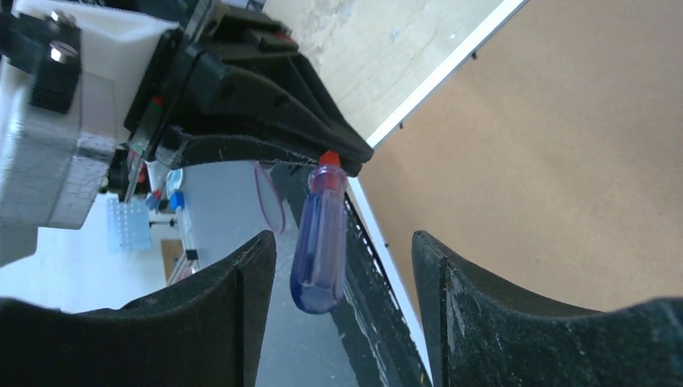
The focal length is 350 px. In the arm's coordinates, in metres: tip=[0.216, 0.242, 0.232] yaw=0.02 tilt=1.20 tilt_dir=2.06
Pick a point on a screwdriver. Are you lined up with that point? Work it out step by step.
Screwdriver: pixel (319, 266)
Spot straight below the gripper: (344, 235)
Gap right in the image ≈ 0.010 m (as if seen from straight overhead; perspective puts the point's pixel left of the landing spot)
Gap up in the image ≈ -0.011 m
Image right, in the arm's axes = (cos(yaw), sin(yaw)) = (cos(0.02), sin(0.02)) = (1.000, 0.020)
Image up, in the arm's axes = (-sin(yaw), cos(yaw)) = (-0.020, 1.000)
Move = gap right * image right + gap up * image up = 0.010 * (1.000, 0.020) + (-0.011) * (-0.020, 1.000) = (0.010, -0.011) m
Goal = tip + move = (0.216, 0.242) + (0.010, -0.011) = (0.226, 0.231) m
Distance to move = sqrt(0.010^2 + (-0.011)^2) = 0.015 m
Lined up (within 0.02 m)? 0.015 < 0.02, so yes
